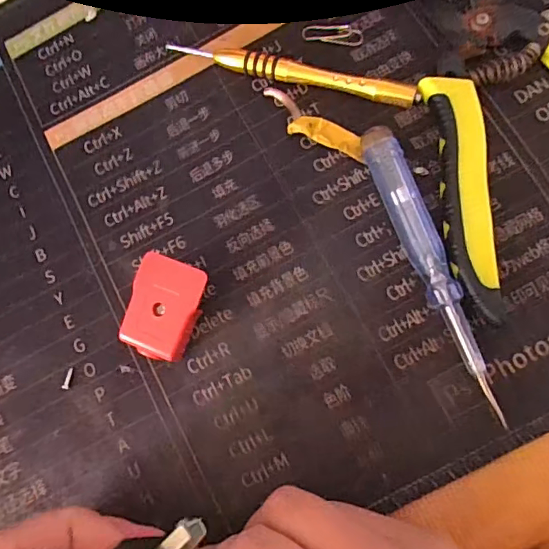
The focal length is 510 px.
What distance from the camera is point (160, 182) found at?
23.2 cm

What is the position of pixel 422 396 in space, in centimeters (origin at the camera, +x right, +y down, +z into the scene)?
(5.8, 4.8, 20.2)

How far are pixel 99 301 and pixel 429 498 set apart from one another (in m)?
0.158

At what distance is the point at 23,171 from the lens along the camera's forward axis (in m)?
0.241

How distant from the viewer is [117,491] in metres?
0.209

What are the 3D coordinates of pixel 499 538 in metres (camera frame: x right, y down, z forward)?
(0.085, 0.100, 0.193)

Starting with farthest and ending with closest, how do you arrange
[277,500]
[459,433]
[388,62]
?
[388,62]
[459,433]
[277,500]

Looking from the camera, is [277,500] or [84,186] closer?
[277,500]

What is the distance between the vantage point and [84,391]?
217 mm

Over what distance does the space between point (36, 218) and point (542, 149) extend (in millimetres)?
222

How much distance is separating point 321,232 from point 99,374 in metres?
0.112

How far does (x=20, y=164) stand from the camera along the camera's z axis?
24.2cm

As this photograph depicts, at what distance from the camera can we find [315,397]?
20.6 cm

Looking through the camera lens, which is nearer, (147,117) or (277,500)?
(277,500)

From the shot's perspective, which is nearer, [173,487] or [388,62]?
[173,487]

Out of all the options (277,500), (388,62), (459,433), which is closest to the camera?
(277,500)

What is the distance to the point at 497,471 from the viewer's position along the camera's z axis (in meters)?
0.197

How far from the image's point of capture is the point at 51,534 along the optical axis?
0.553ft

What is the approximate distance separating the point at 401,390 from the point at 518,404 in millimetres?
44

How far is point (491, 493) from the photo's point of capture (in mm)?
196

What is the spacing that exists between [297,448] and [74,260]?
0.127 m

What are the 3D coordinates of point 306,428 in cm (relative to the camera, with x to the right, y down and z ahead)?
(1.3, 6.2, 20.5)

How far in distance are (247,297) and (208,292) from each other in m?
0.017
